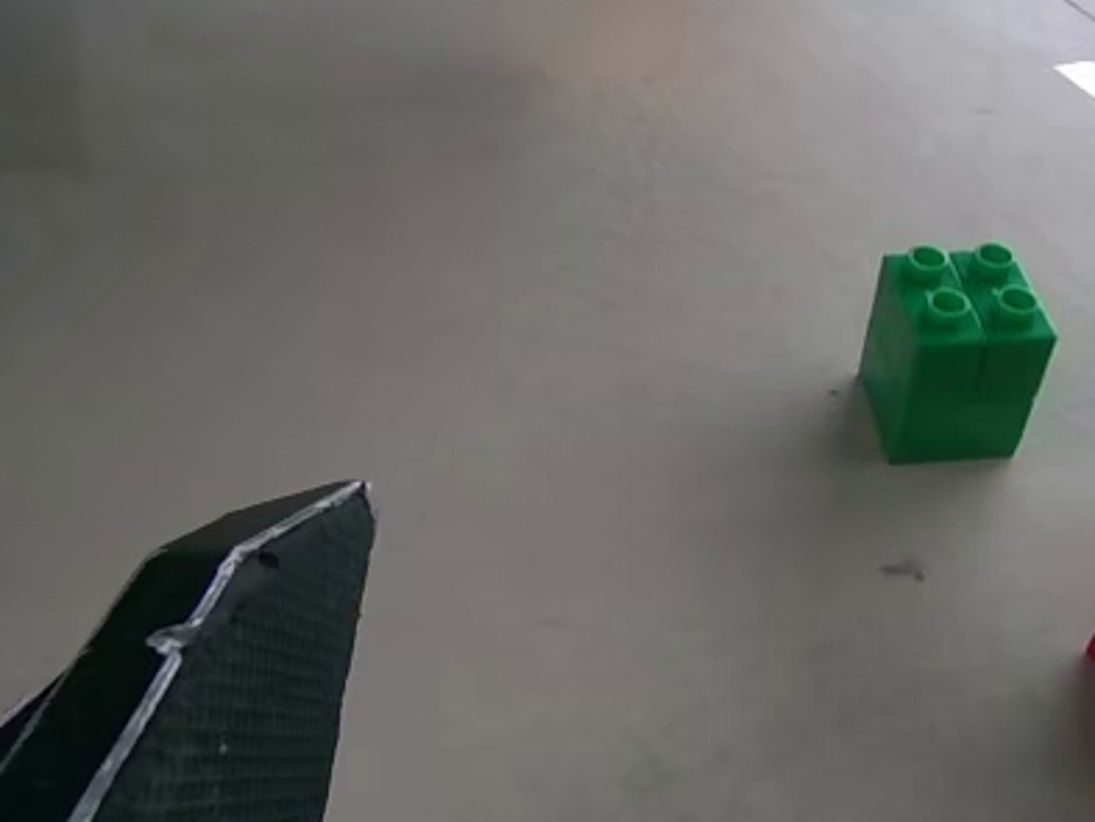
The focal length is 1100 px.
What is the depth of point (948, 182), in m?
0.331
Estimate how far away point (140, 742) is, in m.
0.060
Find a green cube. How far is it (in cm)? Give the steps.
Position in the image: (962, 335)
Endpoints: (953, 256), (961, 459)
Span in the image = √((961 - 953)² + (459 - 256)²) = 203 px
Real span ≈ 4.5 cm
Distance = focal length · real span / span in the image = 1100 · 4.5 / 203 = 24.4 cm
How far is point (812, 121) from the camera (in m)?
0.353
